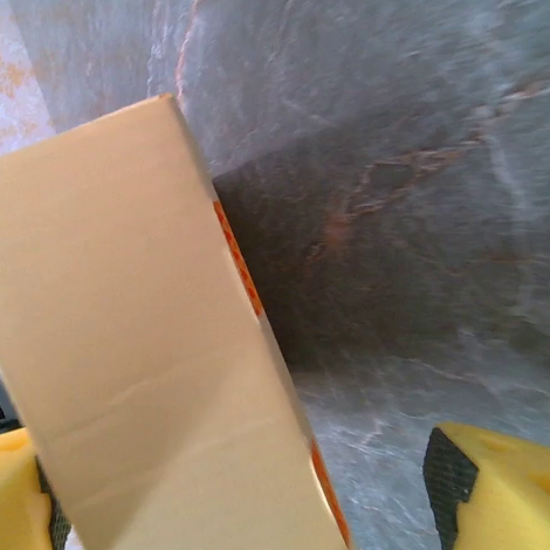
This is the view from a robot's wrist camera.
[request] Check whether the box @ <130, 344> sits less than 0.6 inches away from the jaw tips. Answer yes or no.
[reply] no
